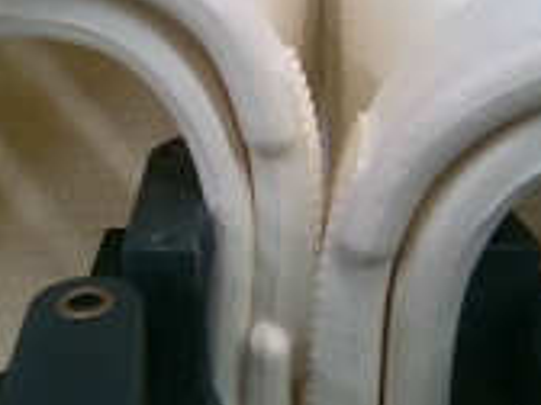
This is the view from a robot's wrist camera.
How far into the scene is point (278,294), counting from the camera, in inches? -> About 3.3 inches
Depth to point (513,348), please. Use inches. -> About 3.2 inches
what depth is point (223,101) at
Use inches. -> About 3.2 inches
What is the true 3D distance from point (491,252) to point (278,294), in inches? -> About 1.0 inches
